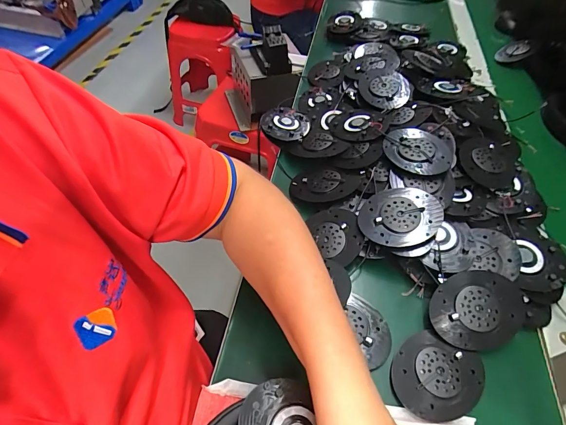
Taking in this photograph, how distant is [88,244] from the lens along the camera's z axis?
226 mm

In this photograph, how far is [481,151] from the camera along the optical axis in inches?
16.70

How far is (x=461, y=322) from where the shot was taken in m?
0.319

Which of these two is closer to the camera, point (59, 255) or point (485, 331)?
point (59, 255)

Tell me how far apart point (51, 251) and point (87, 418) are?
0.407 feet

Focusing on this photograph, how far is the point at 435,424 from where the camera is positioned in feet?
0.911

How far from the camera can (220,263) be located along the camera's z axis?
569 mm

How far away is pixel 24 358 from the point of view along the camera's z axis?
0.645 feet

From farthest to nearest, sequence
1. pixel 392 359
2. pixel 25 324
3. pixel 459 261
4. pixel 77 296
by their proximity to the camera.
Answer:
pixel 459 261, pixel 392 359, pixel 77 296, pixel 25 324

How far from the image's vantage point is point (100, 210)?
0.226 m

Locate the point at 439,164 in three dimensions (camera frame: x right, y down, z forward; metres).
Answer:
(0.178, -0.054, 0.387)

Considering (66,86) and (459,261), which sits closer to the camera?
(66,86)

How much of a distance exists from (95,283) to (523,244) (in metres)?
0.401

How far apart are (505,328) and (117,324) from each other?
1.098ft

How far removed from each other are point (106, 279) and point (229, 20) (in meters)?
1.264

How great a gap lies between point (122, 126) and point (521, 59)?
0.768 m

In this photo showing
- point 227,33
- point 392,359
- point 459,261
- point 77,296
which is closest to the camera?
point 77,296

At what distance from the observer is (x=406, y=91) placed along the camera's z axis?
48.9 centimetres

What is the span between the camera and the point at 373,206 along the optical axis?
0.373 m

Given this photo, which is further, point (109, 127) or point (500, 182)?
point (500, 182)

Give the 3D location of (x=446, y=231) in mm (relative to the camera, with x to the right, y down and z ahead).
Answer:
(173, 20, 361)

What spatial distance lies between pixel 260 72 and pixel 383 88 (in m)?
0.420

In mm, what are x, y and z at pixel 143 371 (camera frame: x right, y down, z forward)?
(-117, 134, 286)
